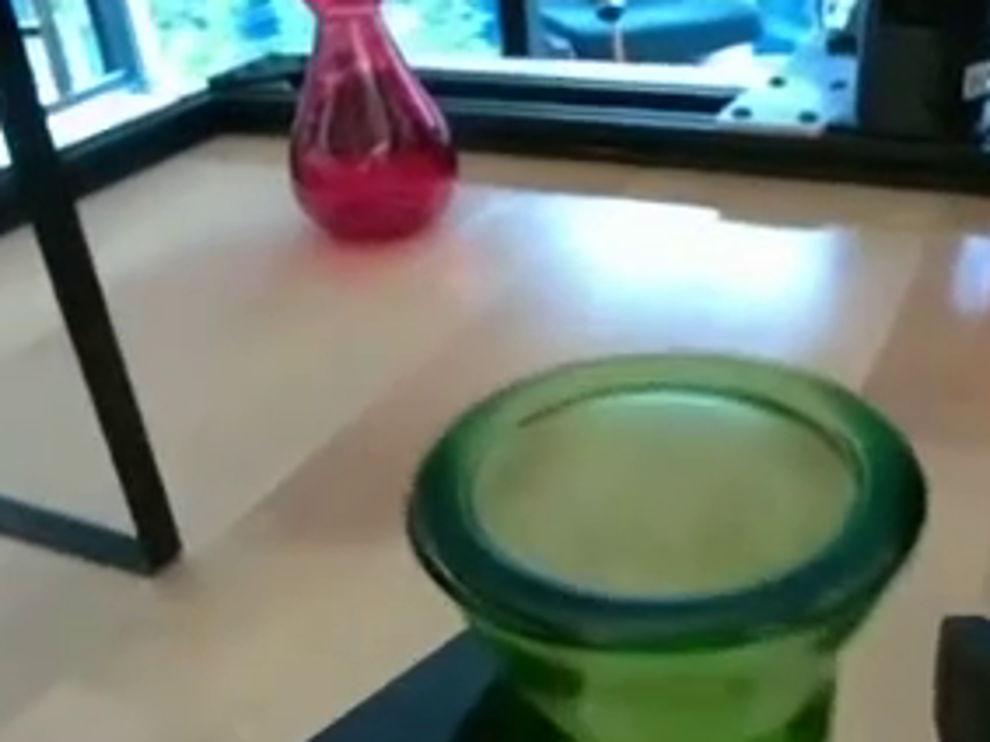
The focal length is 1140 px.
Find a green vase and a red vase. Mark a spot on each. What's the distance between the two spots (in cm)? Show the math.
Green vase: at (669, 502), depth ≈ 8.0 cm
Red vase: at (376, 152), depth ≈ 44.7 cm
Difference in the image plane ≈ 16.1 cm
Depth difference = 44.7 - 8.0 = 36.7 cm
Straight-line distance = √(difference in the image plane² + depth difference²) = √(16.1² + 36.7²) = 40.1 cm
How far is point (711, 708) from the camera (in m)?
0.07
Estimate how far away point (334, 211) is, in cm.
45.3
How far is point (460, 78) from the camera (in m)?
0.61
